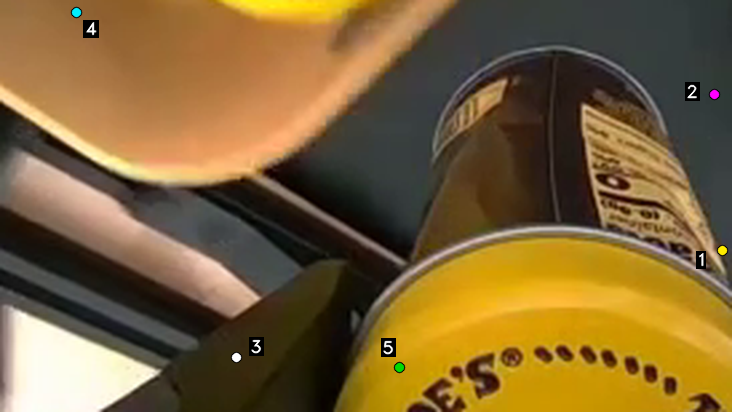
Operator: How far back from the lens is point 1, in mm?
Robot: 342mm
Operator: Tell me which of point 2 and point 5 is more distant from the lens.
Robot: point 2
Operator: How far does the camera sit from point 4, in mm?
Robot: 215mm
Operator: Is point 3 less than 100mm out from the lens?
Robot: yes
